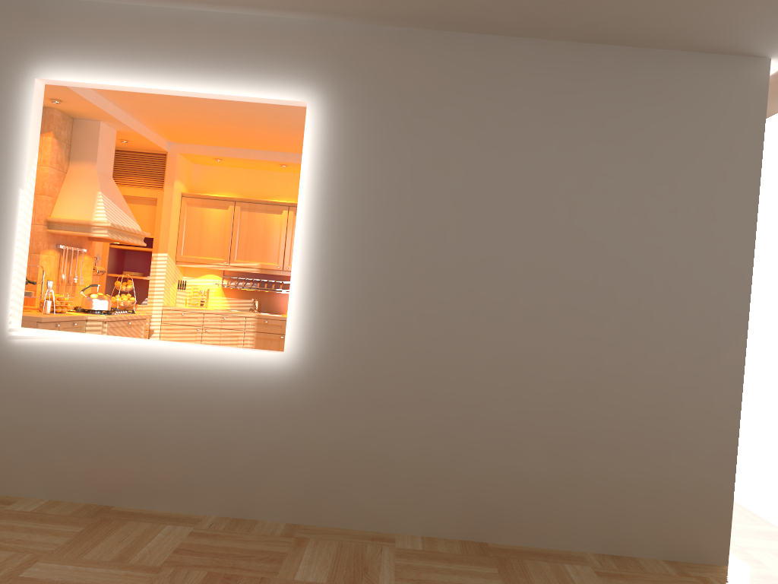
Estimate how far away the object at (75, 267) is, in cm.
627.4
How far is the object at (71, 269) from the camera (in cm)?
617.8
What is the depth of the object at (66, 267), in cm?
607.7
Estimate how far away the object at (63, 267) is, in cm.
601.8
